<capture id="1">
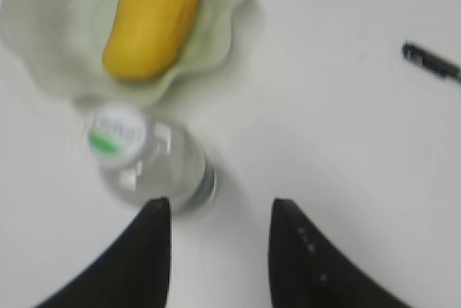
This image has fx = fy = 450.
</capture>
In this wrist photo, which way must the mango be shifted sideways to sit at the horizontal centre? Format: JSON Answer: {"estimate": "right"}
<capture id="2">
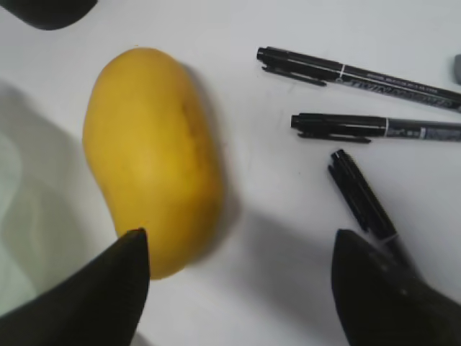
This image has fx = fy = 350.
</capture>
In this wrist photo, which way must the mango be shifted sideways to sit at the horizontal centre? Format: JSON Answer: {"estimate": "right"}
